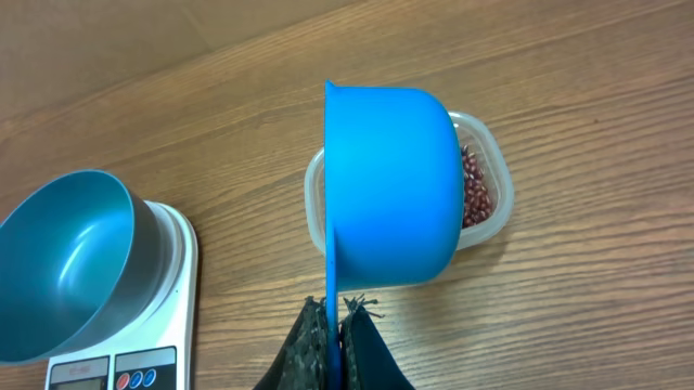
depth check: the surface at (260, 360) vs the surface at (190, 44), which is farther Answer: The surface at (190, 44).
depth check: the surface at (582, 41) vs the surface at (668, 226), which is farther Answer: The surface at (582, 41).
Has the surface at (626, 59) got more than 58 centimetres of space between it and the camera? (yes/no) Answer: No.
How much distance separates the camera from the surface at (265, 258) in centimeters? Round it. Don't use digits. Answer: Thirty-six centimetres.
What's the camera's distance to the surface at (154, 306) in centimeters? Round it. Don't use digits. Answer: Thirty-three centimetres.
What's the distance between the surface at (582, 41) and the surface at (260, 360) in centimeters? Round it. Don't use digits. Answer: Forty-six centimetres.
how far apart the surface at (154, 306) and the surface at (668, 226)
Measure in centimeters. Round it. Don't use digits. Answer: Forty-five centimetres.
